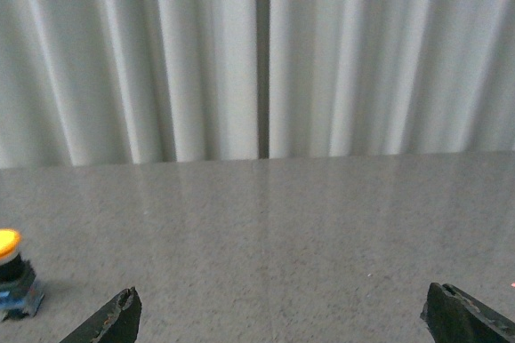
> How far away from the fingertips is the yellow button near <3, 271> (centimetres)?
28.7 cm
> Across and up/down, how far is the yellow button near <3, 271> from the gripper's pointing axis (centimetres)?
left 21.1 cm, down 11.8 cm
